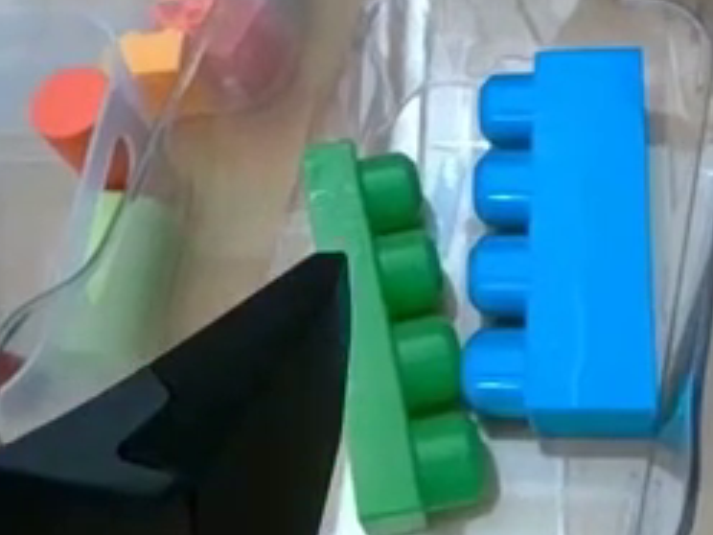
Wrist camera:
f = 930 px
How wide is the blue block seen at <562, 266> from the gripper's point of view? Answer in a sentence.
The estimated width of the blue block seen at <562, 266> is 5.4 centimetres.

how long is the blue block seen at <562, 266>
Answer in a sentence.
Along its longest axis, the blue block seen at <562, 266> measures 13.1 centimetres.

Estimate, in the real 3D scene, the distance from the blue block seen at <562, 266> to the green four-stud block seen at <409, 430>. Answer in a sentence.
The direct distance between the blue block seen at <562, 266> and the green four-stud block seen at <409, 430> works out to 6.8 centimetres.

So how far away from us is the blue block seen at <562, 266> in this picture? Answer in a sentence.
In camera coordinates, the blue block seen at <562, 266> has a depth of 29.1 centimetres.

